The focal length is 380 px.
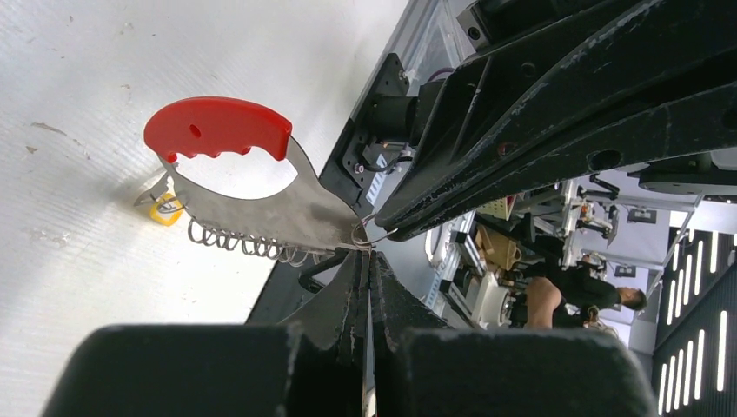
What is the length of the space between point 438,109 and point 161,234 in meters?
0.253

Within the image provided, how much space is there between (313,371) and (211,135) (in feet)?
0.499

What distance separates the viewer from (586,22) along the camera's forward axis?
120 mm

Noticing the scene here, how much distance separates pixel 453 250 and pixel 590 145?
78.4 centimetres

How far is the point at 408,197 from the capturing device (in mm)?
144

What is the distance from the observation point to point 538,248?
3.291m

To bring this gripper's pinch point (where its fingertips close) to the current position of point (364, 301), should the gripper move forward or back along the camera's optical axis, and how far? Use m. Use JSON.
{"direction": "back", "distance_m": 0.054}

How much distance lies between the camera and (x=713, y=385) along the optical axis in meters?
3.191

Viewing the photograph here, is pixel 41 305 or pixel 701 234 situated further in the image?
pixel 701 234

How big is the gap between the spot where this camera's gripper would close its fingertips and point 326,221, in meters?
0.029

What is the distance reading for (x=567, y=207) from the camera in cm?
306.2

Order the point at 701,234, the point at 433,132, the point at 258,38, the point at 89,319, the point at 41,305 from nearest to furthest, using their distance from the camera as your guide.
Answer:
the point at 433,132
the point at 41,305
the point at 89,319
the point at 258,38
the point at 701,234

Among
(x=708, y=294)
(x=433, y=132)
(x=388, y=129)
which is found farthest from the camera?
(x=708, y=294)

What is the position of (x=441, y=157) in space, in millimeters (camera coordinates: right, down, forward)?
(27, -21, 149)

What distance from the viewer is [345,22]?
453mm

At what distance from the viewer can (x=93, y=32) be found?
0.245m

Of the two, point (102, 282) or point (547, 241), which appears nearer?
point (102, 282)

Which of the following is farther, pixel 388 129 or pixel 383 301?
pixel 388 129

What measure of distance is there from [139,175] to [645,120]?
0.311m

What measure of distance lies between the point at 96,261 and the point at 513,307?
103.8 centimetres

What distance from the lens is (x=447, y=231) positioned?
84.0 centimetres

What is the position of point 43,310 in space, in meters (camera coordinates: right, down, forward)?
(-0.219, 0.065, 0.246)

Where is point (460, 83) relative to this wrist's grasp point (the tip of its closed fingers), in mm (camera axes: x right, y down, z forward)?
(39, -74, 15)

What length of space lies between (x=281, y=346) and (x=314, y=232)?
13.8cm

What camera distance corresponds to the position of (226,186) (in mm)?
349

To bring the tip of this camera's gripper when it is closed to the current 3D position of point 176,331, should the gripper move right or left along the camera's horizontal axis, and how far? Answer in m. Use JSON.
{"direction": "left", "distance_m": 0.016}

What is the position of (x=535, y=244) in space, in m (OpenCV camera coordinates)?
(1.419, 0.285, 3.292)
